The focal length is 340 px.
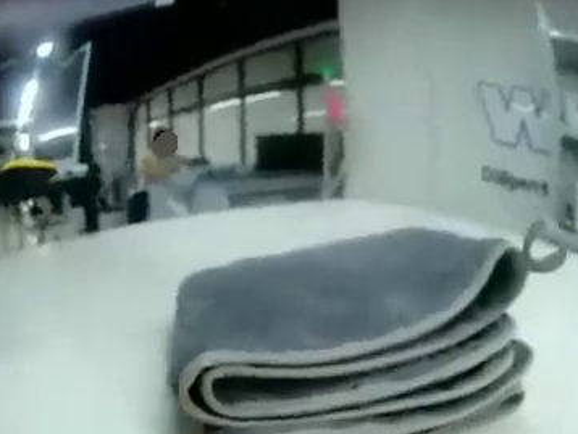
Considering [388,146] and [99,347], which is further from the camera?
[388,146]

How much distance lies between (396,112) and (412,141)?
256mm

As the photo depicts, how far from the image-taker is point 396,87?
98.50 inches

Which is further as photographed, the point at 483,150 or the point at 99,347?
the point at 483,150

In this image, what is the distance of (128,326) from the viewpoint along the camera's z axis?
0.238 m

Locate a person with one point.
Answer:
(163, 155)

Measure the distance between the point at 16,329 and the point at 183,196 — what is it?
2280 mm

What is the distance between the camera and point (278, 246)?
0.501 meters

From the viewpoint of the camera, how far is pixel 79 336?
0.216 m

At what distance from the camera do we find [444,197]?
2.427 meters

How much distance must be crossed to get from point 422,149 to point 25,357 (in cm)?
268.5

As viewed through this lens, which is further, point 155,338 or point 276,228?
point 276,228

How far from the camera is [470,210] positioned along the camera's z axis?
7.579ft

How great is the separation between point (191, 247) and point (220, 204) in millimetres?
1890

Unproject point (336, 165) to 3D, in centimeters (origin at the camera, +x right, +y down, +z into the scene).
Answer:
(39.2, -42.7, 276.8)

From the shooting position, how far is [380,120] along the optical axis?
103.14 inches

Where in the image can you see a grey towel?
(349,325)

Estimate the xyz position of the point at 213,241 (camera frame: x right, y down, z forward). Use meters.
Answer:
(-0.116, 0.037, 0.523)

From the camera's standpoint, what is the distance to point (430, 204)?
2503mm
